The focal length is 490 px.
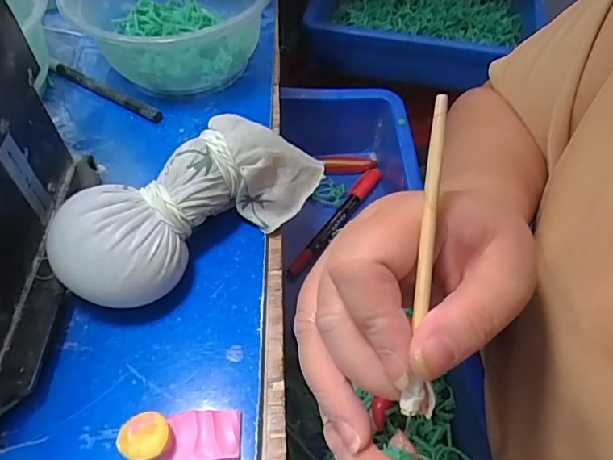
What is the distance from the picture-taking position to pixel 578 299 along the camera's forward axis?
8.67 inches

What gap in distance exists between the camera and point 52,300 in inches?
9.03

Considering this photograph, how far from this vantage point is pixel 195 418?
21.0cm

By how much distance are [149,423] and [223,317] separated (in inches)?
2.41

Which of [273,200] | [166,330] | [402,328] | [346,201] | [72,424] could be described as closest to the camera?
[402,328]

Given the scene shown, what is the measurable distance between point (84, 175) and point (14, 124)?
6.3 centimetres

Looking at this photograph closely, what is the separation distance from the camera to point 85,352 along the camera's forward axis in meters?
0.23

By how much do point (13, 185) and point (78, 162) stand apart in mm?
59

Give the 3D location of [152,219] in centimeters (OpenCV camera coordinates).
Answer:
(-7.2, -0.5, 22.8)

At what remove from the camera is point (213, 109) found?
1.082ft

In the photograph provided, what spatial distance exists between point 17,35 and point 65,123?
0.348ft

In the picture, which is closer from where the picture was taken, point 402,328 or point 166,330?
point 402,328

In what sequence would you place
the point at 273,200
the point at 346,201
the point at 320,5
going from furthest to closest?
1. the point at 320,5
2. the point at 346,201
3. the point at 273,200

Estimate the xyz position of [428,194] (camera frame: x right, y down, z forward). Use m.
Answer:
(0.040, -0.011, 0.160)

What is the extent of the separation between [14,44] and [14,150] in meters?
0.05

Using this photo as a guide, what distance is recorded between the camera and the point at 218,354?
0.23 meters

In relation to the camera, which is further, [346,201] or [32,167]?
[346,201]

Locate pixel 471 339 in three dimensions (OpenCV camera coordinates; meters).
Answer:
(0.053, 0.035, 0.155)

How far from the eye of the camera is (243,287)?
9.87 inches

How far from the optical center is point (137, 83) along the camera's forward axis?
32.6cm

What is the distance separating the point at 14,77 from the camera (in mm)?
219

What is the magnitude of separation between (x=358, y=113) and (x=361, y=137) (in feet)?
0.10

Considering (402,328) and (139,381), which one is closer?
(402,328)
